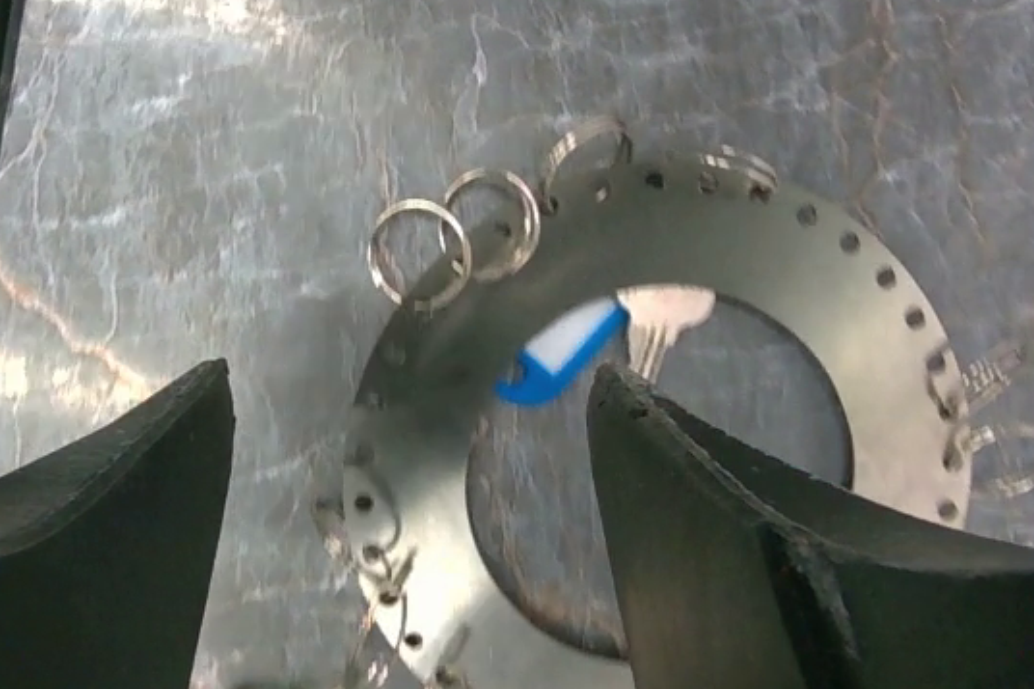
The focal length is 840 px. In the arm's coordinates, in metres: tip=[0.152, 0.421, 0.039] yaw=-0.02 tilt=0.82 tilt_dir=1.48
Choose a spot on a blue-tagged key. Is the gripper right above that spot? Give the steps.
Blue-tagged key: pixel (562, 348)
Going straight down, the gripper lands at: (399, 349)
Error right in the image ≈ 0.036 m
Error up in the image ≈ 0.001 m
Image right, in the arm's axes = (cos(yaw), sin(yaw)) = (cos(-0.02), sin(-0.02)) = (1.000, -0.020)
Image up, in the arm's axes = (-sin(yaw), cos(yaw)) = (0.020, 1.000)
Move = error right × image right + error up × image up = 0.036 × (1.000, -0.020) + 0.001 × (0.020, 1.000) = (0.036, 0.000) m
New position = tip + move = (0.152, 0.421) + (0.036, 0.000) = (0.188, 0.421) m
Length of the move = √(0.036² + 0.000²) = 0.036 m
Lined up (within 0.02 m)? 0.036 ≥ 0.02, so no
